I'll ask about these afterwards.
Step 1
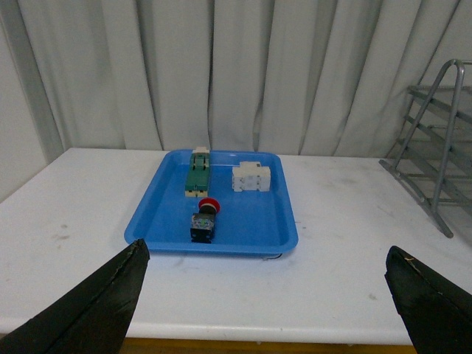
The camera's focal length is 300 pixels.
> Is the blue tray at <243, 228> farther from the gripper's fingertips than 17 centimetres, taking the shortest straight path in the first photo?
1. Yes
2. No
1. Yes
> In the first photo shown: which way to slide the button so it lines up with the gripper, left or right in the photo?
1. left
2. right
2. right
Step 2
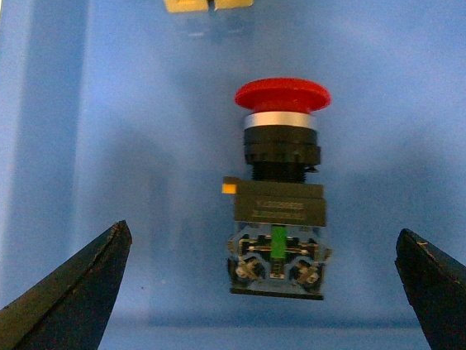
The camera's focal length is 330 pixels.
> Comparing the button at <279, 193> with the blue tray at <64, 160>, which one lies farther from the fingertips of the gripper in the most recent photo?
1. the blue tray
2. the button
1. the blue tray
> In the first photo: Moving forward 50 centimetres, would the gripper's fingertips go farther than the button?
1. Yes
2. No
1. Yes
